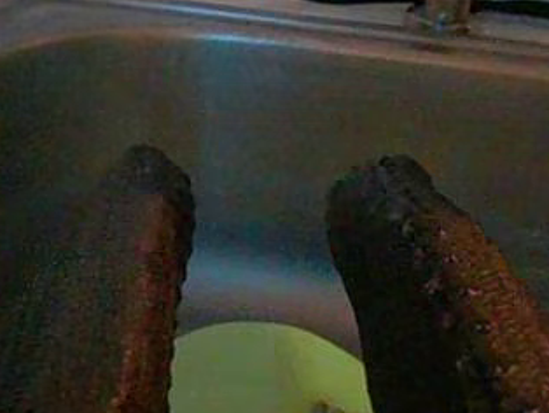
point (429, 331) camera depth (centimetres): 7.2
point (541, 4) vs point (350, 63) nearer: point (350, 63)
camera depth of point (355, 2) (centimetres): 44.6
